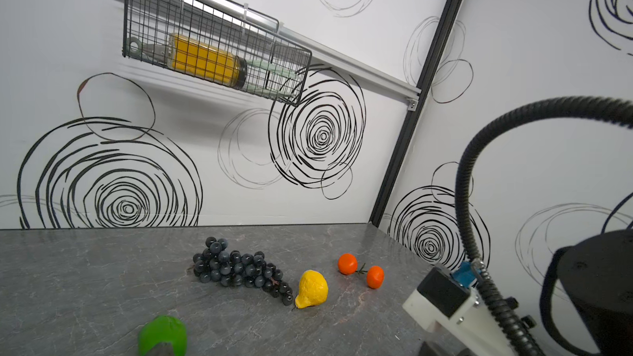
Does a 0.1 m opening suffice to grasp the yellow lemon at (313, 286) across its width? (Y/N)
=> Y
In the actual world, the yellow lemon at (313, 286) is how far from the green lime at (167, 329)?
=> Approx. 0.227 m
